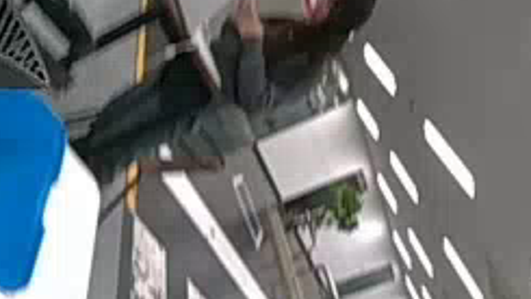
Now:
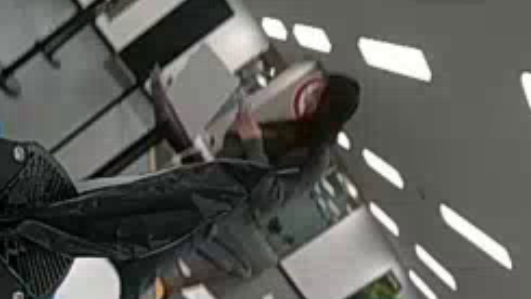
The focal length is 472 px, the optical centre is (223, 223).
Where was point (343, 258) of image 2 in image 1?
[318, 152]
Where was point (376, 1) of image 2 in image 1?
out of view
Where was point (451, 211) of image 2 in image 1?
[434, 129]
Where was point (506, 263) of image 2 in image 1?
[469, 190]
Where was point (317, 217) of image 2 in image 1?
[303, 106]
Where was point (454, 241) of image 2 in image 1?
[427, 158]
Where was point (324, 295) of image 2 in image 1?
[292, 182]
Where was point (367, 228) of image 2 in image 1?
[348, 124]
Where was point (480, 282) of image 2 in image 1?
[440, 202]
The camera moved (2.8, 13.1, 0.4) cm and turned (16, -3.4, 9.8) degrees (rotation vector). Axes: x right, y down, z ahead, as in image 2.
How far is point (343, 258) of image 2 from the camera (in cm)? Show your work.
In image 1: (318, 152)
Lens distortion: small
With the camera's turn undone = (318, 152) rotated by (-16, 3.4, -9.8) degrees = (344, 266)
Disparity in y = 266 - 258 = 8 px, too small to triangulate
Estimated depth ~ 856.6 cm
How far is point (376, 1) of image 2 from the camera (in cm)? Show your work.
In image 1: out of view, so can't triangulate
Estimated depth ~ 397.8 cm
